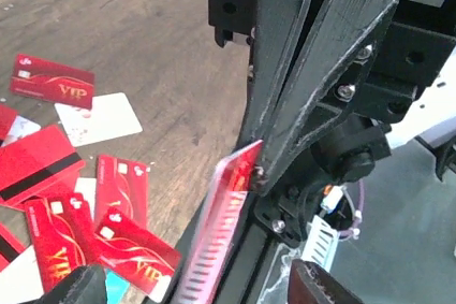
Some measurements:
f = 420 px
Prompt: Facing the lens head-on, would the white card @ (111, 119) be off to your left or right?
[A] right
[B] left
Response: A

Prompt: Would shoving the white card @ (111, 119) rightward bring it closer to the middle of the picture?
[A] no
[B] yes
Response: B

